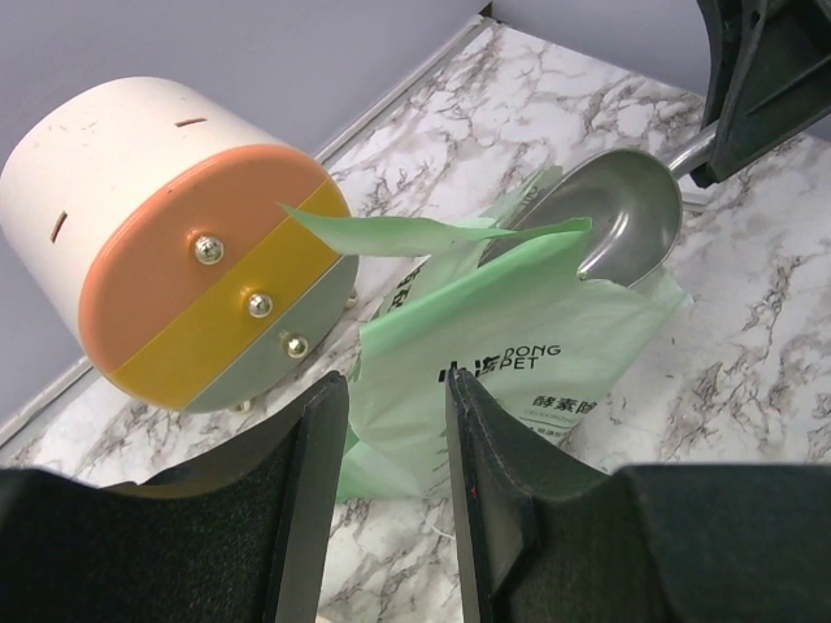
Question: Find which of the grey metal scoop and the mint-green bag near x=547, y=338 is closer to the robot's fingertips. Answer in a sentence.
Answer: Out of the grey metal scoop and the mint-green bag, the TCP is closer to the mint-green bag.

